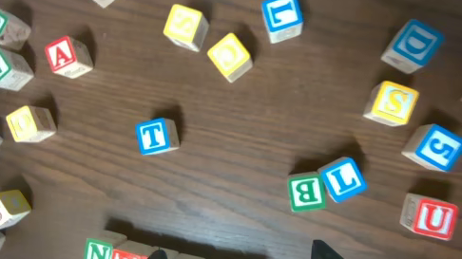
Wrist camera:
If every pixel's x is replaced by the image width minus x, which side of the green-edged cube located at [306, 191] does the yellow-faced cube located at [228, 53] land on, left or right? Return JSON.
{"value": "right"}

If something were placed exactly halfway between the green-edged cube located at [306, 191] and the yellow-faced cube located at [228, 53], would it appear to the right of the green-edged cube located at [306, 191]? Return JSON.
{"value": "no"}

Scanning the photo from top to bottom, which of the green-edged cube located at [306, 191] or the yellow-faced cube located at [228, 53] would you reach first? Return JSON.
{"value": "the yellow-faced cube"}

